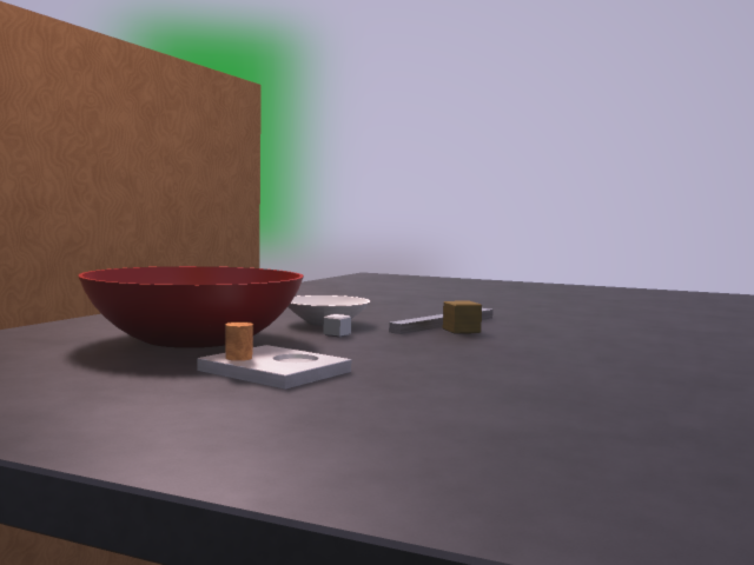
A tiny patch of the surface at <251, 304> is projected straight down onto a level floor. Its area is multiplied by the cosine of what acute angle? 61°.
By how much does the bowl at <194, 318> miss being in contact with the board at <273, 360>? 29 millimeters.
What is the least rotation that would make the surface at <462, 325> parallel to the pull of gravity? 0°.
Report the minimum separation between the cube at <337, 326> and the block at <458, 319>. 99 millimeters.
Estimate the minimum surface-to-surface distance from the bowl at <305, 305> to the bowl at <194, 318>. 26 millimeters.
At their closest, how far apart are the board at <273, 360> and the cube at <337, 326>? 108 millimeters.
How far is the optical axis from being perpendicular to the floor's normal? 5°.
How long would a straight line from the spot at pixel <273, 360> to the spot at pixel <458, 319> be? 242 millimeters.
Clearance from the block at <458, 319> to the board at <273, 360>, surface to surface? 197 millimeters.
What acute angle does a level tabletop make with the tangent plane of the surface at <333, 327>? 90°.
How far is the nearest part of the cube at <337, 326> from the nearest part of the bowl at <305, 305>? 17 millimeters.
